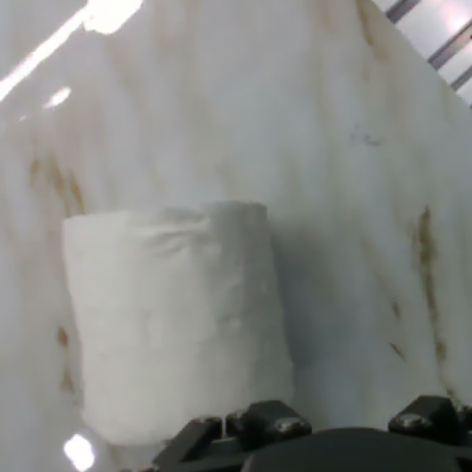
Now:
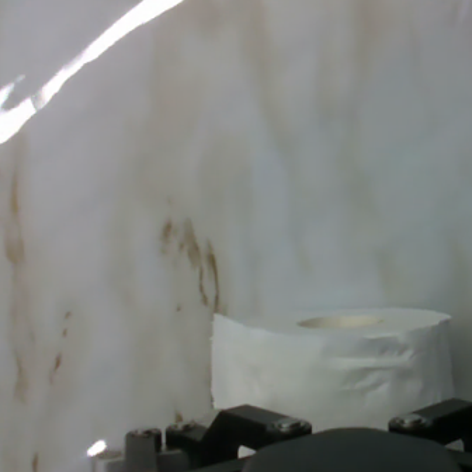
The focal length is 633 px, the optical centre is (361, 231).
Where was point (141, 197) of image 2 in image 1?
[5, 141]
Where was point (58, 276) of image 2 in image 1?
out of view
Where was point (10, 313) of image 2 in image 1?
out of view
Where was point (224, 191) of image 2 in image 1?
[79, 128]
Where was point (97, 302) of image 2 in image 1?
out of view
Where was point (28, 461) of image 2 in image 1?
out of view
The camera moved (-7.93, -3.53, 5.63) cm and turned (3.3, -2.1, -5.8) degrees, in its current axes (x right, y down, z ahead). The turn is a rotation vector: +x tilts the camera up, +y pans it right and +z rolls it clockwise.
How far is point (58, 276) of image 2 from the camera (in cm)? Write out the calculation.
Match in image 1: out of view, so can't triangulate
Depth by eye ≈ 35.5 cm
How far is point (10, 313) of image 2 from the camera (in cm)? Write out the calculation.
Match in image 1: out of view, so can't triangulate
Depth by eye ≈ 35.6 cm
